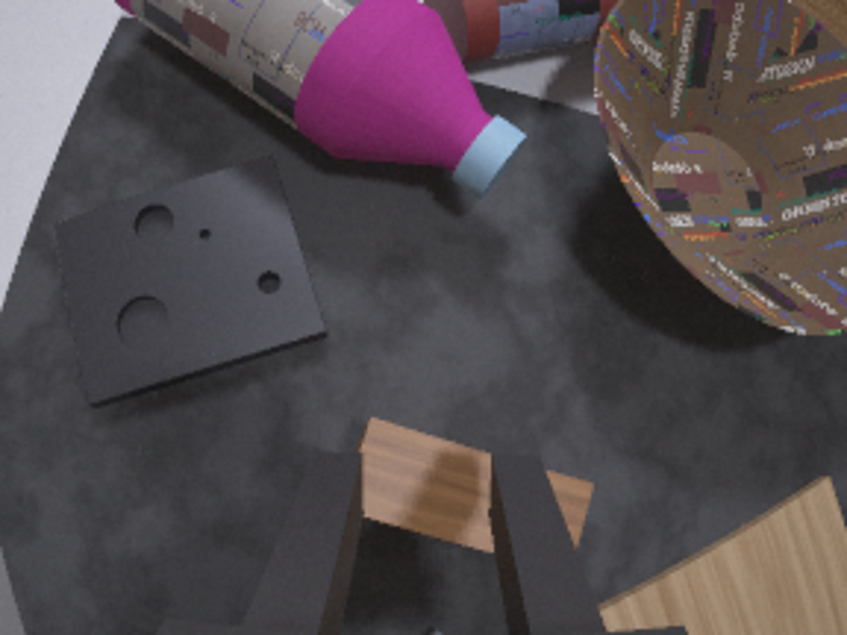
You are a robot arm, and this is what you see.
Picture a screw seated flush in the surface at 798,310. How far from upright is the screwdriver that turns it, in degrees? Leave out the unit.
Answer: 51
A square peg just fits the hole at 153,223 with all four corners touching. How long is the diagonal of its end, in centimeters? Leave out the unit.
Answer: 1.7
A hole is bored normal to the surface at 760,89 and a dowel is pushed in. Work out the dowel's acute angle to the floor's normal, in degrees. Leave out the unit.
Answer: 50
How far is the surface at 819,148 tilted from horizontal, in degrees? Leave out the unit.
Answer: 50
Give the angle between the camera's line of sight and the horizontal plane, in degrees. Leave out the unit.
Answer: 74
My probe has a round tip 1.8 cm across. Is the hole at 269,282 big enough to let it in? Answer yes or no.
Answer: No.
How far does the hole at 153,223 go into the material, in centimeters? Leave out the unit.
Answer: 0.6
